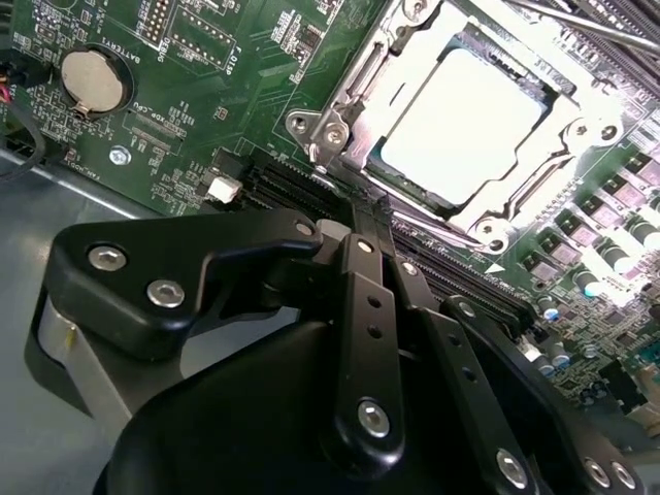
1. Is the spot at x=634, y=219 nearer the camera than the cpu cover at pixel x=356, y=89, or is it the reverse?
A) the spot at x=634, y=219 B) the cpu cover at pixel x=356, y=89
B
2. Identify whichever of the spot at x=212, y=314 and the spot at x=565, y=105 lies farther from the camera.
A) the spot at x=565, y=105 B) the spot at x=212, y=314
A
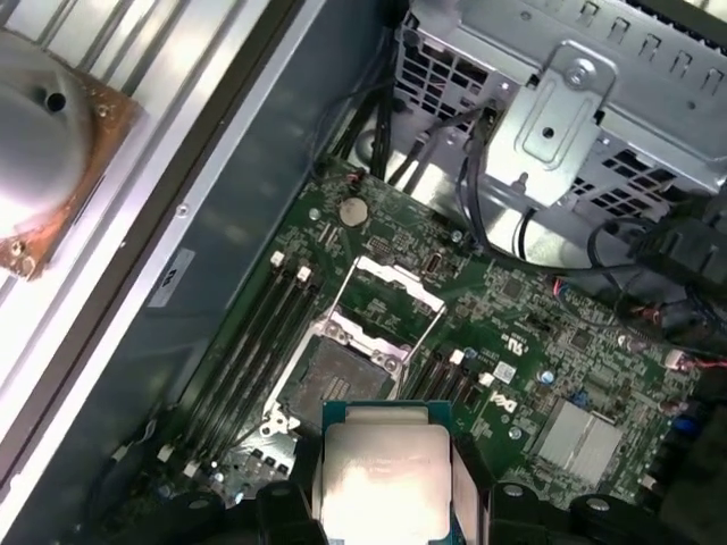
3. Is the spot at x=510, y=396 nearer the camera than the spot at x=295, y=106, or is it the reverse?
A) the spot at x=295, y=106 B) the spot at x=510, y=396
A
